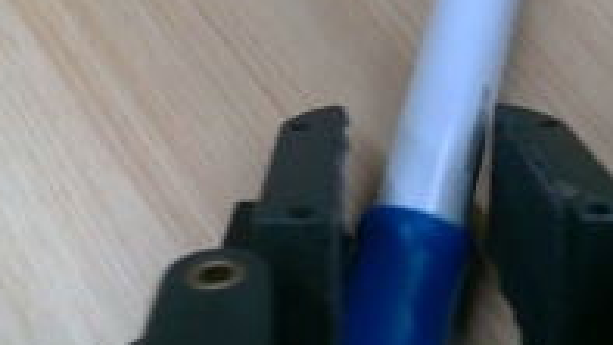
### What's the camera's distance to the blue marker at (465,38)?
9.6 cm

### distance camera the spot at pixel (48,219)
11.7 cm

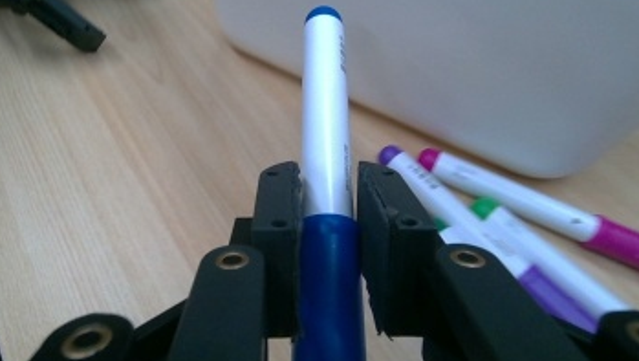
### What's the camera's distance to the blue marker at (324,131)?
12.5 cm

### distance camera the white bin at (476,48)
17.2 cm

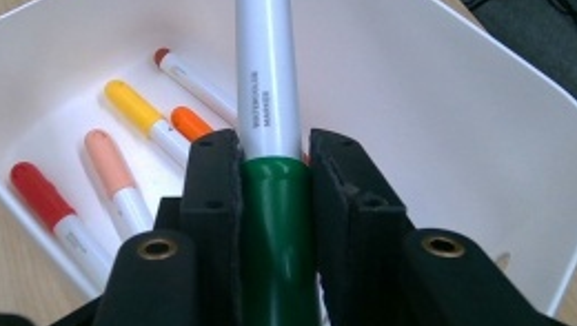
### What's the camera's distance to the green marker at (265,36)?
12.7 cm

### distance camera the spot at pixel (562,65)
153.6 cm

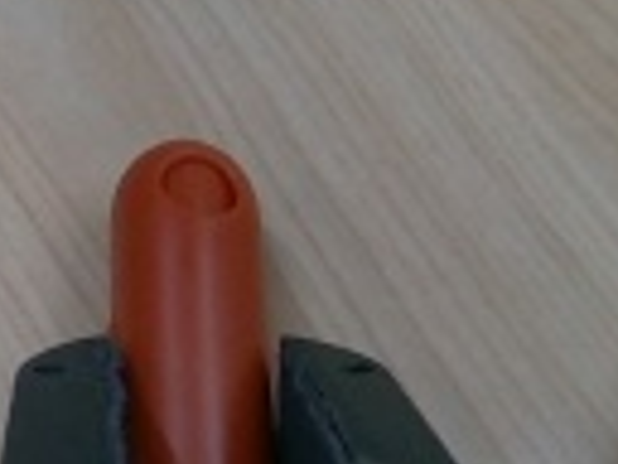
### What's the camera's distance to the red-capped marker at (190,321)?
9.2 cm

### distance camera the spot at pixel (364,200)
13.1 cm

